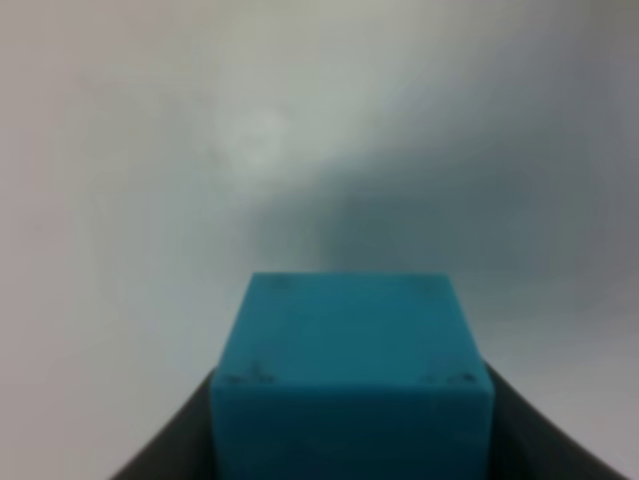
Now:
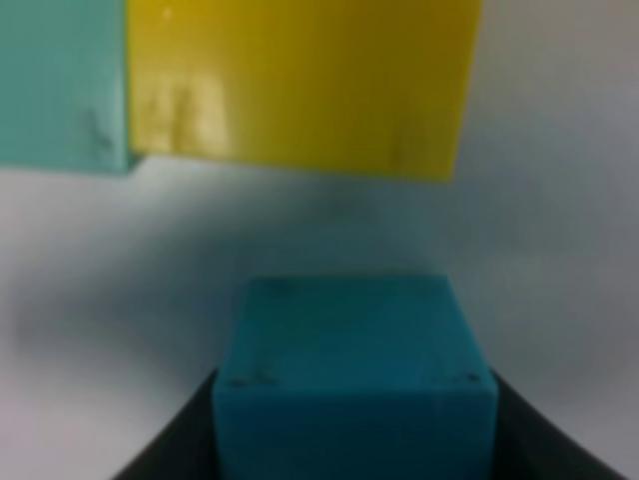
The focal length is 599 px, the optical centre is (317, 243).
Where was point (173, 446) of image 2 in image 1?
on the gripper
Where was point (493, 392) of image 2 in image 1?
on the gripper
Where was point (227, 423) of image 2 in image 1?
moved
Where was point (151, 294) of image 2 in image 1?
out of view
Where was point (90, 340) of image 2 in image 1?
out of view
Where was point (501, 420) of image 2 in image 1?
on the gripper
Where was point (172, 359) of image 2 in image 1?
out of view
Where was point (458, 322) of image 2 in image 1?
on the gripper
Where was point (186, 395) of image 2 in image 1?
on the gripper
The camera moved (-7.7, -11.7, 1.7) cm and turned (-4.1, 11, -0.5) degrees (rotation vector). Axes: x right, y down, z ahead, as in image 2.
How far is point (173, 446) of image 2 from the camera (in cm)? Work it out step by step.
Match in image 1: it moves with the camera, so can't triangulate
Depth ≈ 9.4 cm
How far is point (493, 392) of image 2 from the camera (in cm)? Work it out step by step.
Match in image 1: it moves with the camera, so can't triangulate
Depth ≈ 9.1 cm
